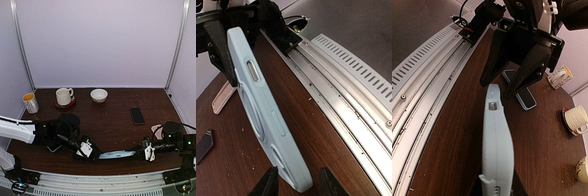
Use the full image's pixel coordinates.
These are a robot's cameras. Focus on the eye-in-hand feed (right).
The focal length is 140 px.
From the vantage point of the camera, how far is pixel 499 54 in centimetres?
17.7

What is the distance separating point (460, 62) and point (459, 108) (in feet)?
0.46

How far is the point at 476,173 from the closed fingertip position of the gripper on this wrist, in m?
0.17

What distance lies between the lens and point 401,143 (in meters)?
0.18

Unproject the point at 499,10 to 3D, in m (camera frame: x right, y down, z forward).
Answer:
(0.031, -0.292, 0.401)

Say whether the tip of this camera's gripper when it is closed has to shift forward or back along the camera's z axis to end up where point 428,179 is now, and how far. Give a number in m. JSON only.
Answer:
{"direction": "forward", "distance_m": 0.085}

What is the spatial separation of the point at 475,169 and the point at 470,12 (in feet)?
2.19

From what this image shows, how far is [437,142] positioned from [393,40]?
261 millimetres

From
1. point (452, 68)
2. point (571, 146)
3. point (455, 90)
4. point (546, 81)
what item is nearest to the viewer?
point (455, 90)

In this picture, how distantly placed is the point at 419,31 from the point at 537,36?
12.87 inches

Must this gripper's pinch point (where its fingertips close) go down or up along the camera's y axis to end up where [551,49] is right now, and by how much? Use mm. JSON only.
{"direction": "up", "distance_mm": 113}

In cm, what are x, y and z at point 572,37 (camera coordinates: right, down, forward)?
(44.9, -33.2, 61.7)

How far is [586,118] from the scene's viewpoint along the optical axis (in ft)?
1.67

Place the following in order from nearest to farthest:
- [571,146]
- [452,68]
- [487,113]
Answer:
[487,113] → [452,68] → [571,146]

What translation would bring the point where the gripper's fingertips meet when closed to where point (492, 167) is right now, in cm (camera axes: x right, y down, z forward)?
(-0.5, -2.9, -4.6)

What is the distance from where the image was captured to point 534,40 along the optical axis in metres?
0.16

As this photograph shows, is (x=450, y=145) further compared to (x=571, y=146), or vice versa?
(x=571, y=146)

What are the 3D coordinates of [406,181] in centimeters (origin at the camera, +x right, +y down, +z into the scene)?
(-12.7, 12.4, 15.5)

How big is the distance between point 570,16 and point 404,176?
34.3 cm

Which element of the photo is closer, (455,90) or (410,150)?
(410,150)

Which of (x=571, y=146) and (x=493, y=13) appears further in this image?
(x=571, y=146)

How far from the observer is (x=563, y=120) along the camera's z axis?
0.56 m

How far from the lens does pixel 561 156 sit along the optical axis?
0.42 meters

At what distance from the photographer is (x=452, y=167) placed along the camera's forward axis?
0.21 m

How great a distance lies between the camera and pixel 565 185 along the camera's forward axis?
34.3cm

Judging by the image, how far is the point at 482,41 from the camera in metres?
0.49

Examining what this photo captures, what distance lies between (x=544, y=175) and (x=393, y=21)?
600mm
